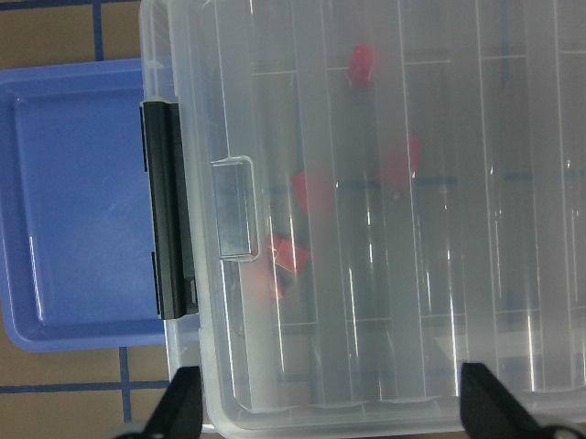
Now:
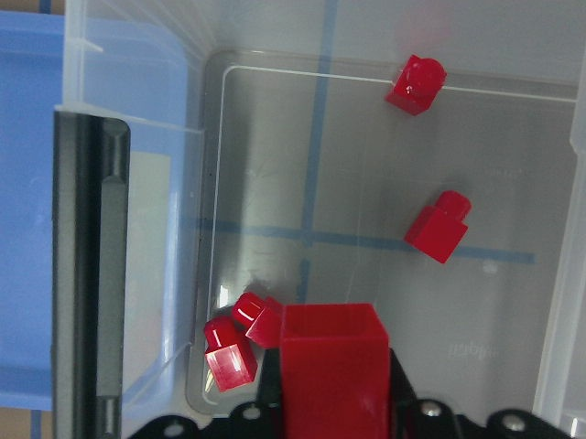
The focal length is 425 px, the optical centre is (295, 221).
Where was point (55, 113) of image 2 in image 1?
[144, 104]
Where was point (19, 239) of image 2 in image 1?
[98, 224]
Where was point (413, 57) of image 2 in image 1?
[356, 46]
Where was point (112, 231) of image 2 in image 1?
[183, 171]
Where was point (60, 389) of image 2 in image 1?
[165, 270]
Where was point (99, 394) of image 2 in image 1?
[187, 275]
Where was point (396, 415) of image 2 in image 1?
on the gripper
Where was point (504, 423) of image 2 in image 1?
on the gripper
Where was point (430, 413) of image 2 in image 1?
on the gripper
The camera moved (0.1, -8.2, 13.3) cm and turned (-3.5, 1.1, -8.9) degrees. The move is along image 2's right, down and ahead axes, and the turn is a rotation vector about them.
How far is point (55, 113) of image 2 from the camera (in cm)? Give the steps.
In image 1: (144, 104)
Lens distortion: small
With the camera's turn undone = (144, 104) rotated by (3.5, -1.1, 8.9) degrees = (154, 51)
Disparity in x = 154 − 55 = 99 px
Pixels from centre = 154 − 295 = -141 px
Depth = (focal length × move right − pixels from centre × move ahead) ÷ disparity = (425 × 0.1 − (-141) × 13.3) ÷ 99 = (42.5 − (-1875.3)) ÷ 99 = 1917.8 ÷ 99 = 19.4 cm
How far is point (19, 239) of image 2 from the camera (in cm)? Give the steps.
In image 1: (98, 224)
Lens distortion: small
With the camera's turn undone = (98, 224) rotated by (3.5, -1.1, 8.9) degrees = (91, 166)
Disparity in y = 166 − 239 = -73 px
Pixels from centre = 166 − 221 = -55 px
Depth = (focal length × move down − pixels from centre × move ahead) ÷ disparity = (425 × (-8.2) − (-55) × 13.3) ÷ (-73) = (-3485 − (-731.5)) ÷ (-73) = -2753.5 ÷ (-73) = 37.7 cm
